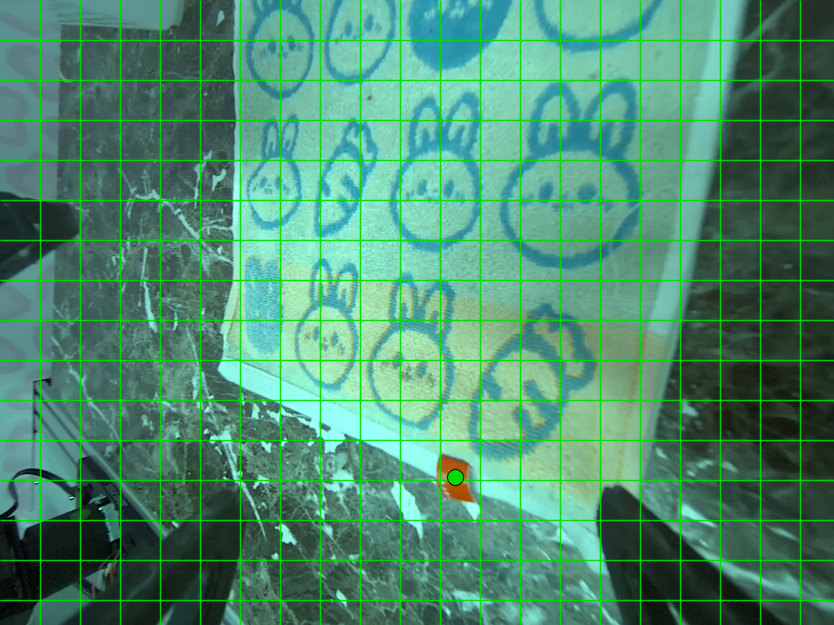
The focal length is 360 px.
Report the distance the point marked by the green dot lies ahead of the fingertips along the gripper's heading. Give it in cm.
About 5.6 cm.
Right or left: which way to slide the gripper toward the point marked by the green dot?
Right.
